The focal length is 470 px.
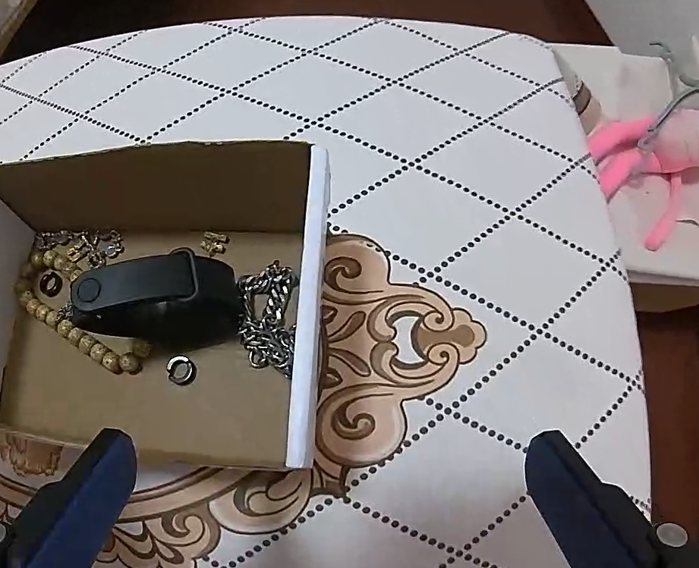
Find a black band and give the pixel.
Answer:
(152,299)

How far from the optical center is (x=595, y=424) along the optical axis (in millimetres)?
204

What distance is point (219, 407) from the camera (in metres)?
0.203

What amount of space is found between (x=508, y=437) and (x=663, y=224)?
0.509 m

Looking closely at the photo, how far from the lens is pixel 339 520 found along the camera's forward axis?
187 mm

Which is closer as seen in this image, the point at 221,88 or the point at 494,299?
the point at 494,299

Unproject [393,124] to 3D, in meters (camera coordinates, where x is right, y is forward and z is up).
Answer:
(0.027, 0.267, 0.095)

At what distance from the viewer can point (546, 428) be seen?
0.204 metres

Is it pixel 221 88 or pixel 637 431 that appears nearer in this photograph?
pixel 637 431

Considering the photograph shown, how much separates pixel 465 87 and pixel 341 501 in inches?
10.06

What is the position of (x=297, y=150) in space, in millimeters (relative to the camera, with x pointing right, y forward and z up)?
(-20, 177, 52)

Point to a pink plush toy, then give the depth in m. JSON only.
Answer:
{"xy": [691, 140], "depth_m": 0.524}

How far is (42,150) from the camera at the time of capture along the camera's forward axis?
0.259 m

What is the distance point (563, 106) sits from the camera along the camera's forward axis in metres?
0.281

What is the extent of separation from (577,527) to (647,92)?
77.7 cm

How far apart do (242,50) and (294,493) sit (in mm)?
279

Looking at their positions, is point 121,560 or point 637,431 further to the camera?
point 637,431

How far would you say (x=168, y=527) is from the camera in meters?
0.181

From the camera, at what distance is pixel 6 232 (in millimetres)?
203
